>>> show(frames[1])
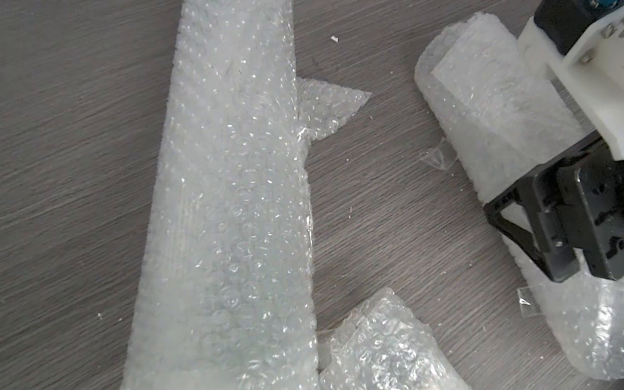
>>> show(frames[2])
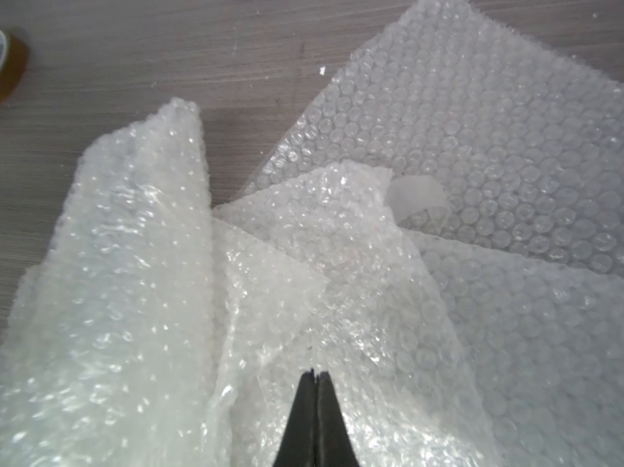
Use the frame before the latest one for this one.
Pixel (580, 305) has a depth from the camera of 245 millimetres.
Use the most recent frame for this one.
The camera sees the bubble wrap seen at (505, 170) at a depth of 145 millimetres.
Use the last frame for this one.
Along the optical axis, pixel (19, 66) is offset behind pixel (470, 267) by 153 millimetres.
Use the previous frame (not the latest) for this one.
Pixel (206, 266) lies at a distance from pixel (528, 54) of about 201 millimetres.
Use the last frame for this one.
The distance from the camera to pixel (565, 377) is 116 millimetres.
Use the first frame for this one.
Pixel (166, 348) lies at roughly 167 millimetres from the camera.
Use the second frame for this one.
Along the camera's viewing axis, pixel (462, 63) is 165 millimetres out.
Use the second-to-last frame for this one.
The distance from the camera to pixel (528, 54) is 215 millimetres.
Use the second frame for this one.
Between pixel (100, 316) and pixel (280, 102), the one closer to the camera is pixel (100, 316).
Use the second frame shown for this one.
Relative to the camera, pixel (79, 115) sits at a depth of 259 millimetres.
